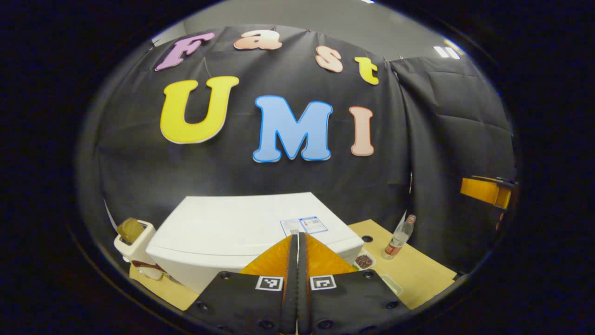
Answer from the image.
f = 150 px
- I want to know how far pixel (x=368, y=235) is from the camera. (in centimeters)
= 56.9
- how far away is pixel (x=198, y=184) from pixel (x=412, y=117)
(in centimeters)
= 128.5
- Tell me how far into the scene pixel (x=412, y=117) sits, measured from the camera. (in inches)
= 28.9
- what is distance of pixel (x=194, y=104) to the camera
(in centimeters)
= 43.6
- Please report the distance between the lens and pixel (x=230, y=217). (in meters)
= 0.291
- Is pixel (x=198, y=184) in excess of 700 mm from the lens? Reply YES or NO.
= NO
